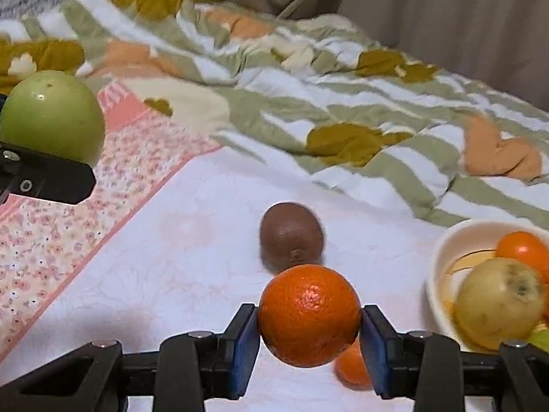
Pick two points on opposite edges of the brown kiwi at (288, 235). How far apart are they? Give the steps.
Real size ≈ 5.1 cm
Edges: (259, 243), (322, 227)
Apparent size = √((322 - 259)² + (243 - 227)²) = 65 px
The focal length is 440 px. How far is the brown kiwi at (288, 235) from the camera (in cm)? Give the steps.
Distance = focal length × real size / apparent size = 440 × 5.1 / 65 = 34.5 cm
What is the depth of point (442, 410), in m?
0.066
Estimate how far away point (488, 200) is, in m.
0.816
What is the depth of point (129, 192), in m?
0.396
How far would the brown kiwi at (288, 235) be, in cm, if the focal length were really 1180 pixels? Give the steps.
Distance = focal length × real size / apparent size = 1180 × 5.1 / 65 = 92.6 cm
